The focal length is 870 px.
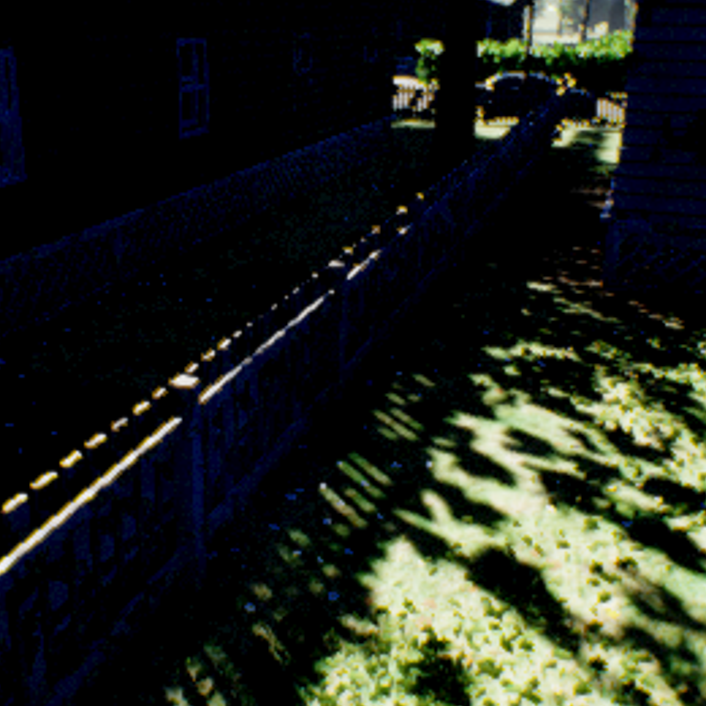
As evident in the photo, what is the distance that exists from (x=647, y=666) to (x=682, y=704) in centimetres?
34

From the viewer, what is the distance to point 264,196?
17879 mm

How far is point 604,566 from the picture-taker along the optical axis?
22.5 feet

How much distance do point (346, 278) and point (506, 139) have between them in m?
10.8

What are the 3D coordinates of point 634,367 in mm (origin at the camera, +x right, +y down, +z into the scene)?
(3292, 151, 10621)

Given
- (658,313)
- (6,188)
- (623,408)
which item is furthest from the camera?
(658,313)

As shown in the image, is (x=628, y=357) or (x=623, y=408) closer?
(x=623, y=408)

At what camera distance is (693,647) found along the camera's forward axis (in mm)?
6063

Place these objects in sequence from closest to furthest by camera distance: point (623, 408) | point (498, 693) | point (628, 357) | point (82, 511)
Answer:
point (82, 511) → point (498, 693) → point (623, 408) → point (628, 357)

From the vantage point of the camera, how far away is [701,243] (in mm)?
12822

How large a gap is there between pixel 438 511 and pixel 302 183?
13645 millimetres

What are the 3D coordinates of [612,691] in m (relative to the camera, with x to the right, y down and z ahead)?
(1.59, 2.08, 5.65)

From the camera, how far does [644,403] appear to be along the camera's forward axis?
9.59 metres

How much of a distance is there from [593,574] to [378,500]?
182cm

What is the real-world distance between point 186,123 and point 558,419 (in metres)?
10.9

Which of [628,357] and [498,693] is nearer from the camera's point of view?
[498,693]

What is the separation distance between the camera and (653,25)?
11944mm

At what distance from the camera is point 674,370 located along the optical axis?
10.6 meters

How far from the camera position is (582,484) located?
797 centimetres

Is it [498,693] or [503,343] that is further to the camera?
[503,343]

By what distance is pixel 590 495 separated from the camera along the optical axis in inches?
307

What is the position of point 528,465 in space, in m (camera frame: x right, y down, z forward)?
(1.60, 1.03, 8.29)

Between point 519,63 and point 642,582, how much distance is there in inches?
1749
